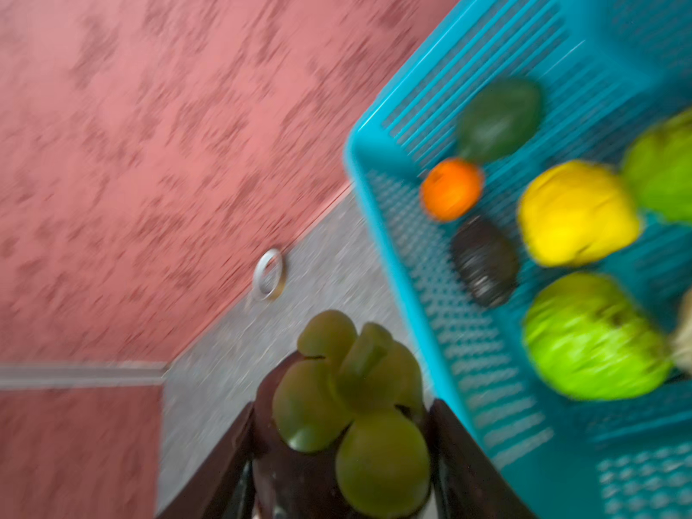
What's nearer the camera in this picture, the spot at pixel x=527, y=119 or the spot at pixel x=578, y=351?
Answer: spot at pixel x=578, y=351
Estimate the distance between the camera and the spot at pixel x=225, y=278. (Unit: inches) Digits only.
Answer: 23.4
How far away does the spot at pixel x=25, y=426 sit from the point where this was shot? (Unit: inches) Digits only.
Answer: 24.2
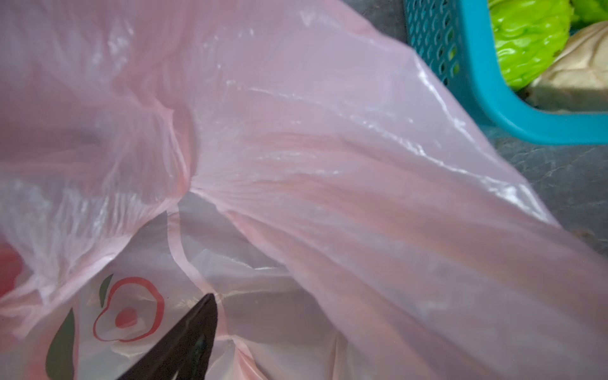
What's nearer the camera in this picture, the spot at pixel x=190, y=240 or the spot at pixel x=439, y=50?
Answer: spot at pixel x=439, y=50
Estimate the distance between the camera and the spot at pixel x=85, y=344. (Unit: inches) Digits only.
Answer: 6.4
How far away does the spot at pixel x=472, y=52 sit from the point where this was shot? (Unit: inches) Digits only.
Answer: 3.8
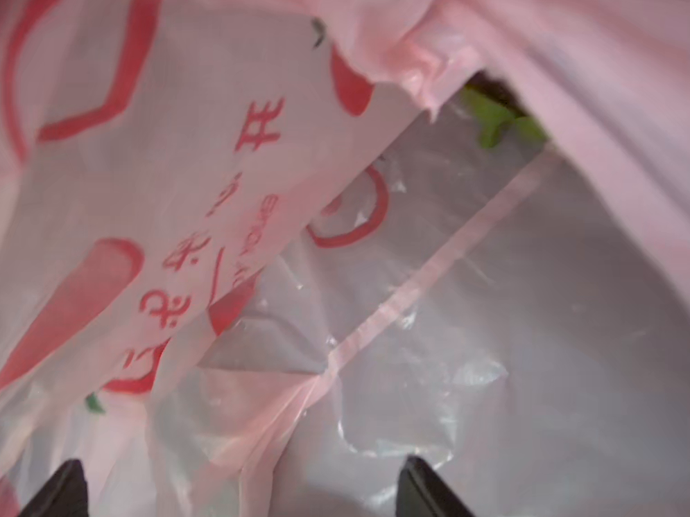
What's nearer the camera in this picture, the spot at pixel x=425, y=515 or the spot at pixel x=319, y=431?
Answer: spot at pixel x=425, y=515
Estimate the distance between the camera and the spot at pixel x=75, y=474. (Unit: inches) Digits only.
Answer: 3.3
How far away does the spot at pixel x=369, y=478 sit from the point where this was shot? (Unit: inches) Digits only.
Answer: 9.1
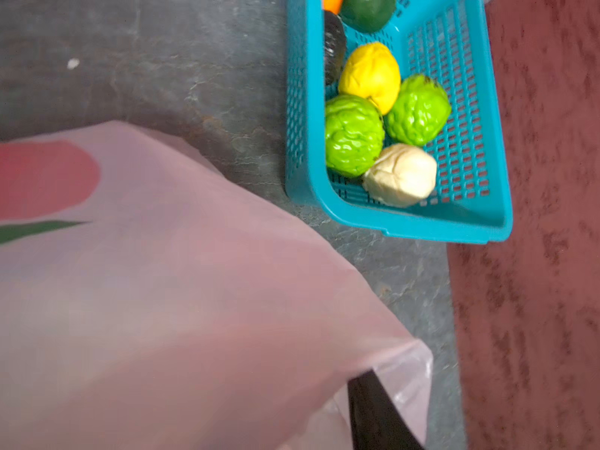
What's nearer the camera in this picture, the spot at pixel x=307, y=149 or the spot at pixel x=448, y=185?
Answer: spot at pixel x=307, y=149
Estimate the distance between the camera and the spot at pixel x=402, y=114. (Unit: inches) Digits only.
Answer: 11.6
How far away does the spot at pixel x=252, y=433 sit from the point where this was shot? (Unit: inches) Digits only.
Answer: 2.9
